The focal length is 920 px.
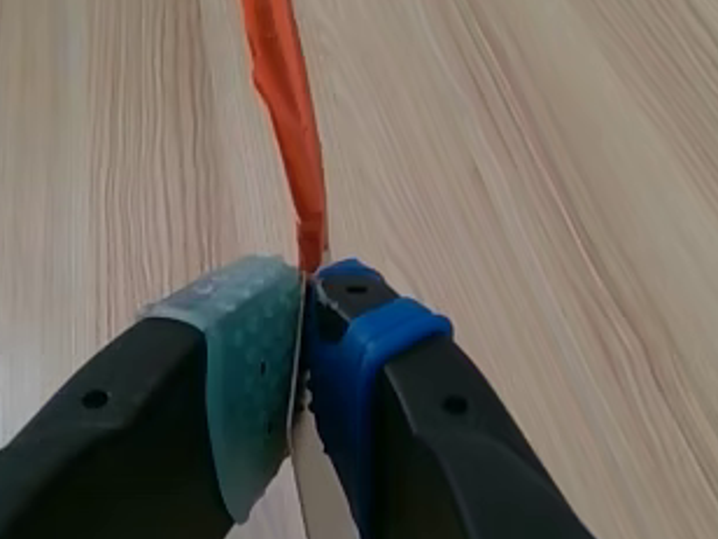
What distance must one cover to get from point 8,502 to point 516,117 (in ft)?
1.681

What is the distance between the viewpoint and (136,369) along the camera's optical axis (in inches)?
3.63

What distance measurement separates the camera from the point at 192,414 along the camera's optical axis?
0.318ft

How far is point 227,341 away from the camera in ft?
0.341

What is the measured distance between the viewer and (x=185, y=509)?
3.84 inches

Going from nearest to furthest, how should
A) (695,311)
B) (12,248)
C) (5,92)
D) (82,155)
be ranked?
1. (695,311)
2. (12,248)
3. (82,155)
4. (5,92)

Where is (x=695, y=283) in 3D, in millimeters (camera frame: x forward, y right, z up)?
(456, 170, -7)

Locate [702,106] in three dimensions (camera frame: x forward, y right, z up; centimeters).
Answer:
(54.3, 20.7, 9.9)

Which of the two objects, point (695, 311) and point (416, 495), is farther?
point (695, 311)

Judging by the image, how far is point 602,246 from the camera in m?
0.479

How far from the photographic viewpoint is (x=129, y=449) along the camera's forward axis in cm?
8.5

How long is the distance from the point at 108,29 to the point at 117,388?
24.86 inches

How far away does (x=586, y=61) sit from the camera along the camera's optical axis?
58.4 centimetres

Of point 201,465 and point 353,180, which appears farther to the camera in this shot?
point 353,180

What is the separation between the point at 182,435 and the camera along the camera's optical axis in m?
0.095

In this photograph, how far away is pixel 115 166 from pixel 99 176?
11mm

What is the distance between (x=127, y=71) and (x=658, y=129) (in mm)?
355

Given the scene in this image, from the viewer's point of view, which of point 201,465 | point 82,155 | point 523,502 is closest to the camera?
point 523,502

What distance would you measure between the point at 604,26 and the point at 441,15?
0.112 m

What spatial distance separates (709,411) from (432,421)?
35.7cm

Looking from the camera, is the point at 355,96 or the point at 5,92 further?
the point at 5,92

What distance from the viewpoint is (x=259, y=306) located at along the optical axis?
4.41 inches

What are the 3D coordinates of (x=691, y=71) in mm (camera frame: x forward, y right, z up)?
(566, 209, 125)
